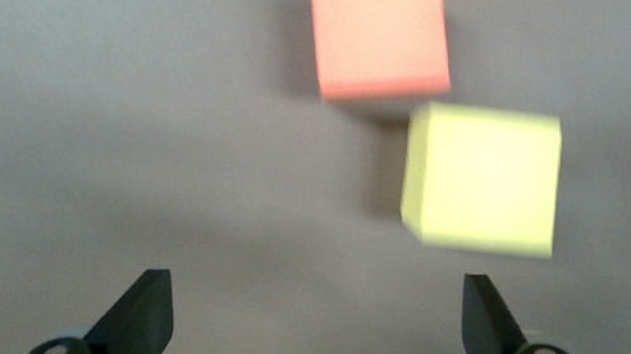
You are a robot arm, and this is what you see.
Prompt: Quick one: lateral offset from the jaws to the yellow block near 480,166, in meters?
Response: 0.071 right

Prompt: distance left right from fingers to the orange block near 378,13, in meters?
Response: 0.023 right

Prompt: Tell me the distance from the viewpoint to the yellow block near 480,166. Answer in meters.
Response: 0.230

